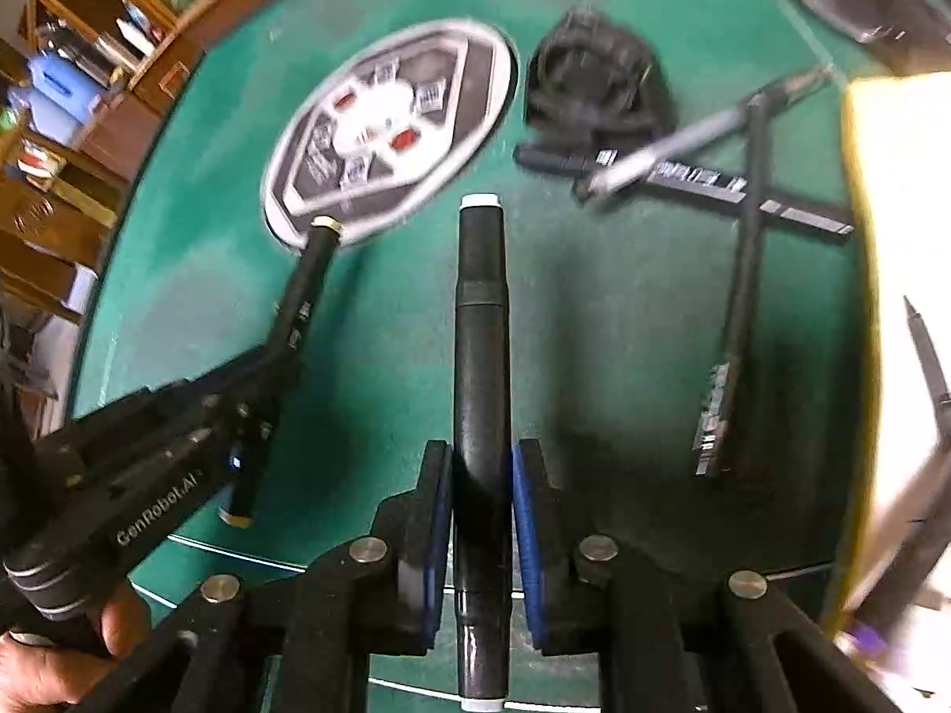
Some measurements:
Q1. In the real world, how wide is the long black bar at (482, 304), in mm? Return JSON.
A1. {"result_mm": 13}

